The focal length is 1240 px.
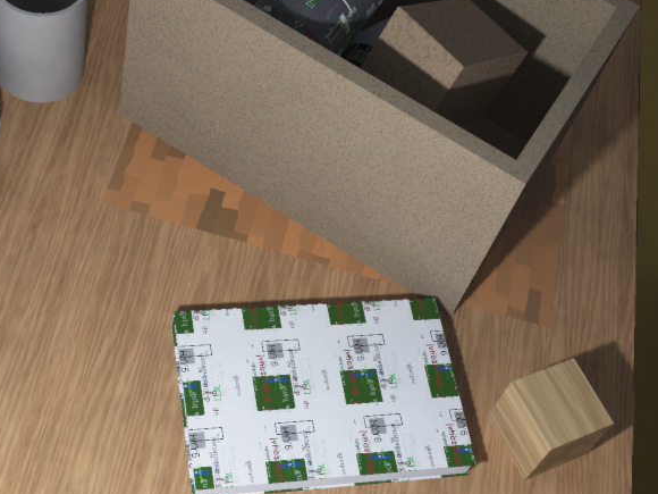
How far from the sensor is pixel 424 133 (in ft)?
2.62

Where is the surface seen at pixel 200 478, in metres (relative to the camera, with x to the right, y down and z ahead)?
(-0.083, 0.148, 0.794)

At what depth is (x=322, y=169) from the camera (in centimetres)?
87.8

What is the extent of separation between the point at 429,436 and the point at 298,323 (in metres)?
0.12

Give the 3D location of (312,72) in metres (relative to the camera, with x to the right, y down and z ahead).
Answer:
(-0.011, -0.114, 0.812)

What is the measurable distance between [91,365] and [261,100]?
0.708ft

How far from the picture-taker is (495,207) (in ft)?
2.66

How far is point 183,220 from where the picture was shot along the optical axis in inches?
36.21

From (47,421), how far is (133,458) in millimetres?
62

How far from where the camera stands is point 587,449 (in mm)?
867

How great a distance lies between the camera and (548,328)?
0.93 m

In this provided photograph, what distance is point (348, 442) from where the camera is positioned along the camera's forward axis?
2.718 ft

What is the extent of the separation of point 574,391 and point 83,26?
44.2 centimetres

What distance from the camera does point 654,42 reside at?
2.09 meters

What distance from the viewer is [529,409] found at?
2.724ft

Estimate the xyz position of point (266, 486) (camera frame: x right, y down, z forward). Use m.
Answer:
(-0.041, 0.156, 0.810)
